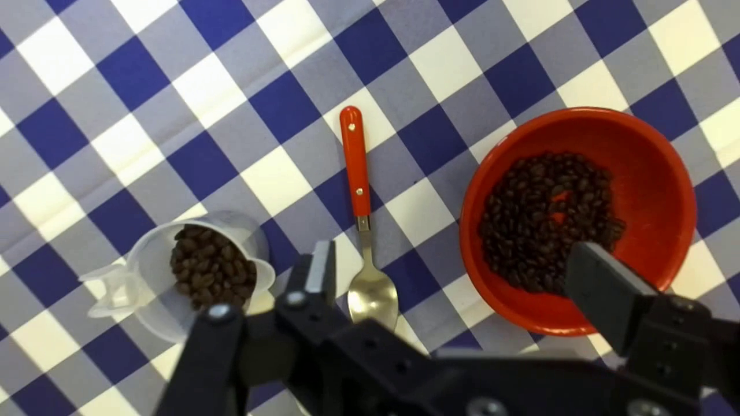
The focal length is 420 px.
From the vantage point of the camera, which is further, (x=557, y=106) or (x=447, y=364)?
(x=557, y=106)

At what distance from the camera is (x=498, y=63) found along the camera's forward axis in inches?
13.09

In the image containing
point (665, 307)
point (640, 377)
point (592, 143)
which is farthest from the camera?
point (592, 143)

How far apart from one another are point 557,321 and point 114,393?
0.380 m

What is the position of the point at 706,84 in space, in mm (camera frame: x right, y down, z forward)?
(267, -98, 336)

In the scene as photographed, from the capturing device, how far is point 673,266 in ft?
1.016

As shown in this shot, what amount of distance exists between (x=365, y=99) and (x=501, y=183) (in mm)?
128

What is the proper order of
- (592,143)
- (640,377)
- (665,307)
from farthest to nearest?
(592,143)
(665,307)
(640,377)

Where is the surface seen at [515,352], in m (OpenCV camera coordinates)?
(0.129, 0.128, 0.373)

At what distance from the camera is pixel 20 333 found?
367 mm

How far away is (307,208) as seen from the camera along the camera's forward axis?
13.82 inches

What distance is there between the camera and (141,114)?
336 millimetres

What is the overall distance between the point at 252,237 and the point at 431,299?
6.34 inches

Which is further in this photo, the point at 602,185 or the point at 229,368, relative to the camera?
the point at 602,185

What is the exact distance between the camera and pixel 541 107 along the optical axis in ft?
1.112

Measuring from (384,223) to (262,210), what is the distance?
102 mm

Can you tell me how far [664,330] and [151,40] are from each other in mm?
364

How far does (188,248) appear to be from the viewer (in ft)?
1.043

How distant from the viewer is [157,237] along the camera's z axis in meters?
0.287

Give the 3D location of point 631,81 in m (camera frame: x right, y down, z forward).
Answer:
(0.208, -0.100, 0.336)

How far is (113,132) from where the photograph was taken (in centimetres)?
33.8

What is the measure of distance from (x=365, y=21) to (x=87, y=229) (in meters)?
0.283

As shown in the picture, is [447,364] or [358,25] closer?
[447,364]
